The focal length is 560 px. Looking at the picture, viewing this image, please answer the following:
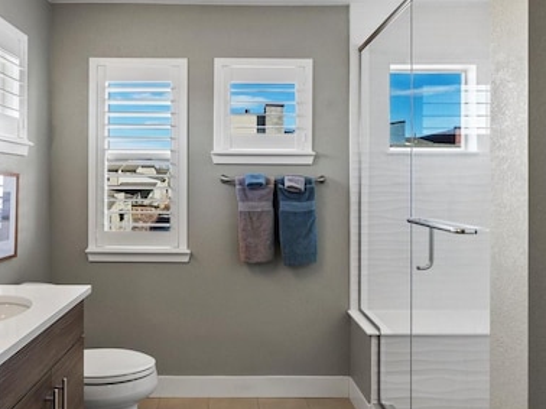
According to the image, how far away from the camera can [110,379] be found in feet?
7.86

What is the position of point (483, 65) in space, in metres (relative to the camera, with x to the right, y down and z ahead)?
(0.73, -0.49, 2.03)

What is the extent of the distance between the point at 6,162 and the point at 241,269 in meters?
1.47

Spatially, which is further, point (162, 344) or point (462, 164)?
point (162, 344)

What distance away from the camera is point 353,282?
345 centimetres

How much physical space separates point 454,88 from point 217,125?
1.53 metres

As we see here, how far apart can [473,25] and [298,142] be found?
1.46m

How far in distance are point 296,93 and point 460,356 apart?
1795 millimetres

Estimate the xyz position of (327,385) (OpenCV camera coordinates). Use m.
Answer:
(0.32, 1.10, 3.47)

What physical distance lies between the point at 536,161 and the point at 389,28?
181cm

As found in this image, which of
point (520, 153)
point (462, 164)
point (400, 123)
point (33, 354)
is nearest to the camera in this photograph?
point (520, 153)

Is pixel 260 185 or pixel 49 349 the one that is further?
pixel 260 185

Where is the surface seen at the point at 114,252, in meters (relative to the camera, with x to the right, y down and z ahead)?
(-0.95, 0.28, 3.30)

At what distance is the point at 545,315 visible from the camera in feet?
4.26

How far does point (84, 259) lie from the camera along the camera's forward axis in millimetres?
3308

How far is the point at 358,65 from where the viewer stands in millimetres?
3430

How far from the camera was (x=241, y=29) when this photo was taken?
3.36m

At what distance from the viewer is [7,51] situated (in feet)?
8.61

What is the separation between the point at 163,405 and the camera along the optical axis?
3257mm

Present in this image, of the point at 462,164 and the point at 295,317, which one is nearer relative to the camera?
the point at 462,164

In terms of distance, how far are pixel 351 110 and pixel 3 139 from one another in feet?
6.43

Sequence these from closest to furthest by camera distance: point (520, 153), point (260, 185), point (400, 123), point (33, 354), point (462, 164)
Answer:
point (520, 153), point (33, 354), point (462, 164), point (400, 123), point (260, 185)

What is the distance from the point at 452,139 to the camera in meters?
2.25
